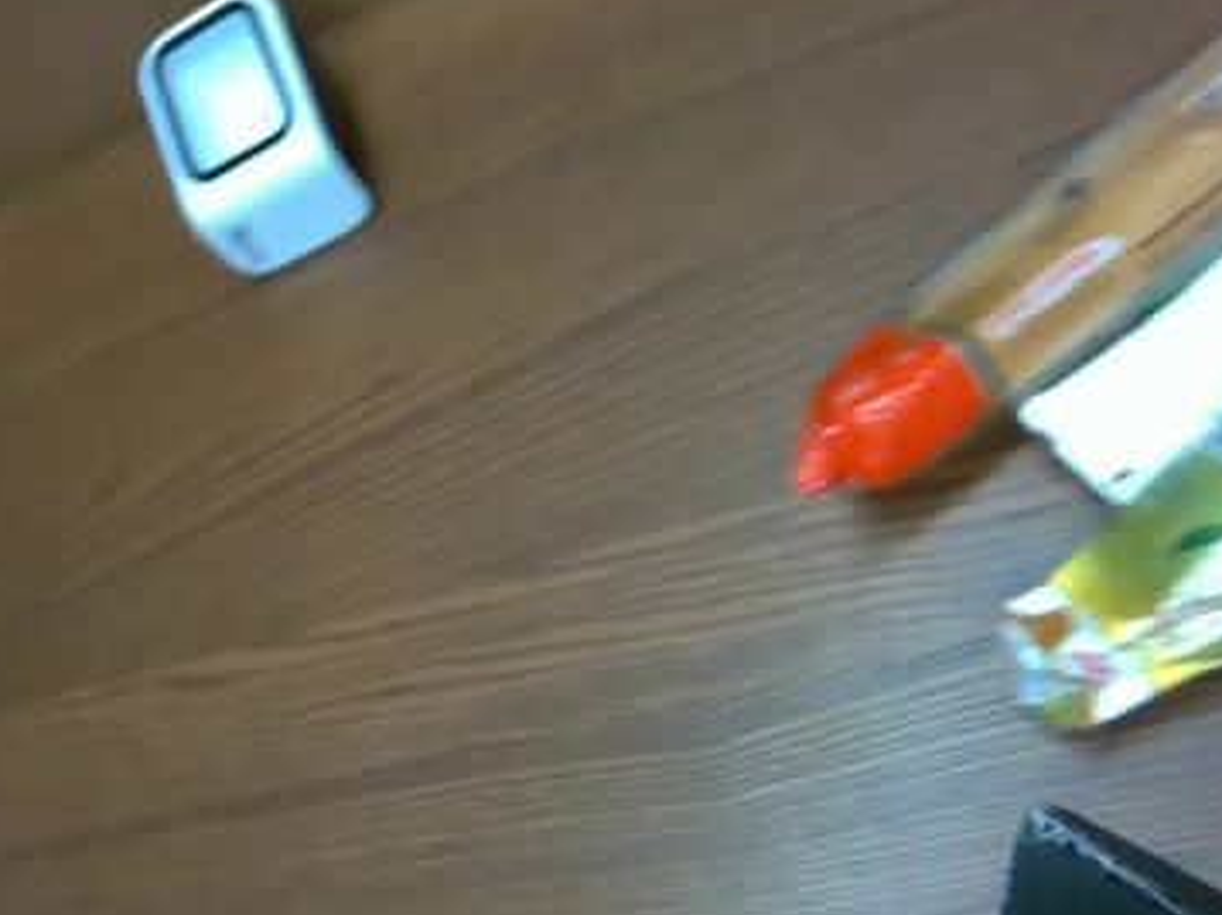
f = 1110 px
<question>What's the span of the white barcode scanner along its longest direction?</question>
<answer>141 mm.</answer>
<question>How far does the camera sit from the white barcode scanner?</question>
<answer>579 mm.</answer>
